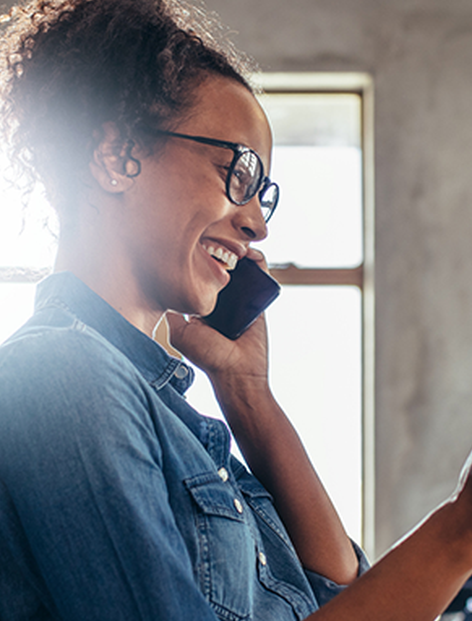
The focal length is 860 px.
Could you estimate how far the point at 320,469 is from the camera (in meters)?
3.20

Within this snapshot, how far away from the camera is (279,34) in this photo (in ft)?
10.9

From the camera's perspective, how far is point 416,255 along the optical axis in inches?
125

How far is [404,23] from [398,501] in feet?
5.93

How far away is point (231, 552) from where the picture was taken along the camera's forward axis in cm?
75

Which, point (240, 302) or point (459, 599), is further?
point (459, 599)

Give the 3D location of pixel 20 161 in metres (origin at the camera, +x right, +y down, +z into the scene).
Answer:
(-0.25, -0.17, 1.02)

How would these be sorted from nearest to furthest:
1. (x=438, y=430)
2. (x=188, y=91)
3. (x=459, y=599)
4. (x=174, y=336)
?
1. (x=188, y=91)
2. (x=174, y=336)
3. (x=459, y=599)
4. (x=438, y=430)

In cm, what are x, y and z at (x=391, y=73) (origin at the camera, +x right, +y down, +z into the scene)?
(60, -91, 327)

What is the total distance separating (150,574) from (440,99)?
2951 mm

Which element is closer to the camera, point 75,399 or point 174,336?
point 75,399

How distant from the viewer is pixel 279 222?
3340 mm

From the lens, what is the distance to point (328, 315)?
329cm

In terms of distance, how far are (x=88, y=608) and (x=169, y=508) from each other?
102mm

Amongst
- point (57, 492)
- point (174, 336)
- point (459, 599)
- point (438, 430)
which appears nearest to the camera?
point (57, 492)

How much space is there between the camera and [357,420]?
3.24 m

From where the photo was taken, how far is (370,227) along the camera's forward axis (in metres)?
3.23

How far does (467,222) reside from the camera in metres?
3.19

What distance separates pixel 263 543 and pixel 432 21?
2808mm

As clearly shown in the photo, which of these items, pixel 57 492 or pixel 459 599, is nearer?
pixel 57 492

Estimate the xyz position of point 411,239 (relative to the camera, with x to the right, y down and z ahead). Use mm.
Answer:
(654, -267, 3188)

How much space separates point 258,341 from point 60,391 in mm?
611

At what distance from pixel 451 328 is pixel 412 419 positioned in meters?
0.37
